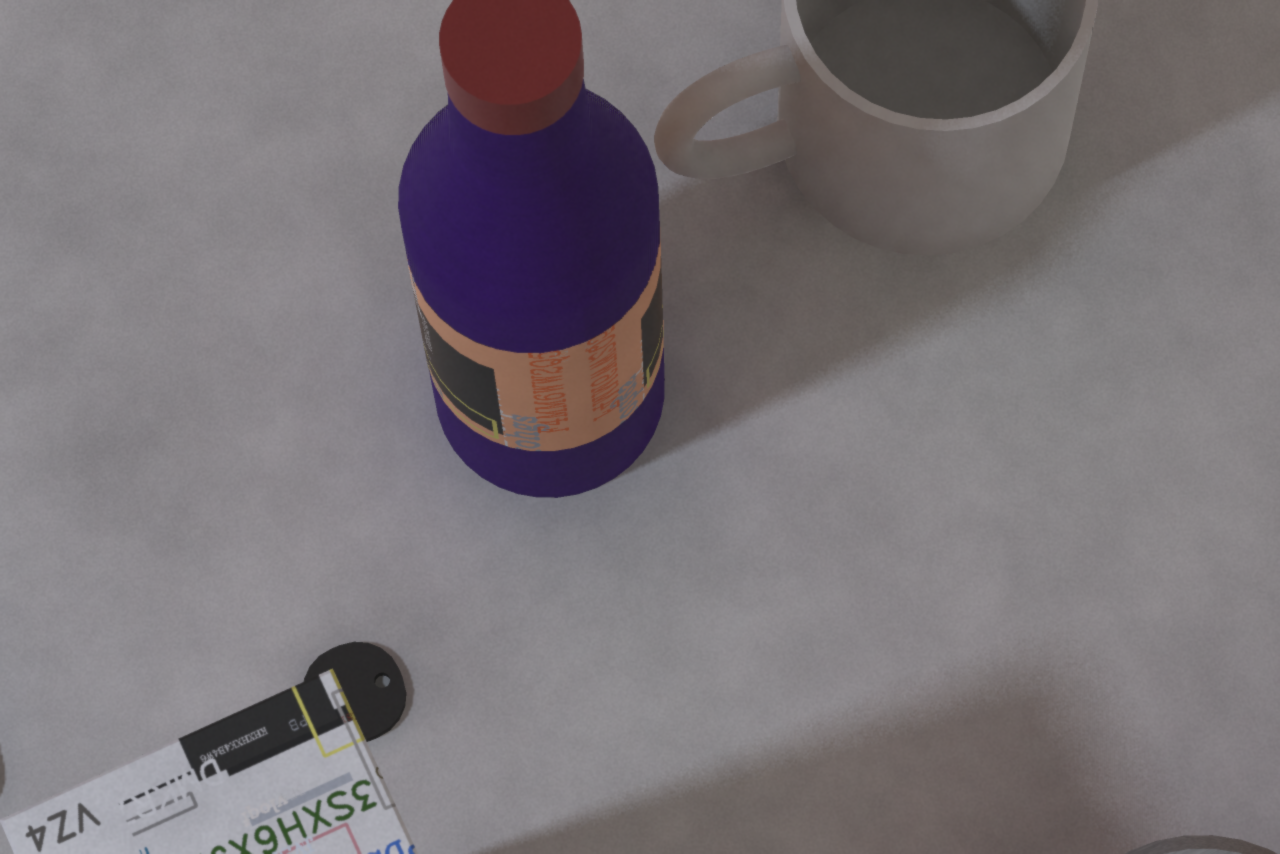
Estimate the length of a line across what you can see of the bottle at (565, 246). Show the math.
Real size ≈ 5.9 cm
Edges: (406, 252), (660, 244)
Size in the image = √((660 − 406)² + (252 − 244)²) = 254 px
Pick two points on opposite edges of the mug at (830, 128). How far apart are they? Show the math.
Real size ≈ 10.7 cm
Edges: (656, 128), (1071, 128)
Size in the image = 1071 − 656 = 415 px
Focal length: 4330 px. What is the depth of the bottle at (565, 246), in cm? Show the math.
Distance from the camera = focal length × real size / size in the image = 4330 × 5.9 / 254 = 100.6 cm
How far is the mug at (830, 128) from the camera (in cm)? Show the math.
Distance from the camera = focal length × real size / size in the image = 4330 × 10.7 / 415 = 111.6 cm
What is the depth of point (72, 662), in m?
1.105
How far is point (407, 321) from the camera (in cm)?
113.1
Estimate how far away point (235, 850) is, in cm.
87.7
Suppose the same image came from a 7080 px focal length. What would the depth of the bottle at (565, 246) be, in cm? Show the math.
Distance from the camera = focal length × real size / size in the image = 7080 × 5.9 / 254 = 164.5 cm
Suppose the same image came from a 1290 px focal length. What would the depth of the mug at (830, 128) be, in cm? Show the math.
Distance from the camera = focal length × real size / size in the image = 1290 × 10.7 / 415 = 33.3 cm
